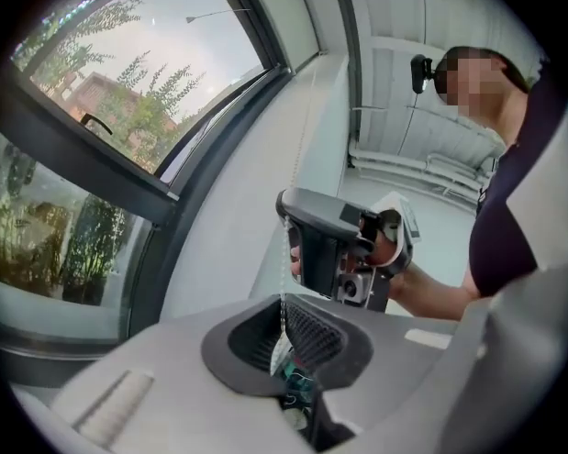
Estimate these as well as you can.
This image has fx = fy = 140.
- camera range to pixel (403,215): 12 centimeters.
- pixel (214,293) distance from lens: 23 centimeters.
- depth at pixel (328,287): 15 centimeters.
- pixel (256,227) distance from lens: 25 centimeters.
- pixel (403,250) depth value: 11 centimeters.
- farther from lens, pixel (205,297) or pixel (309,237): Pixel (205,297).
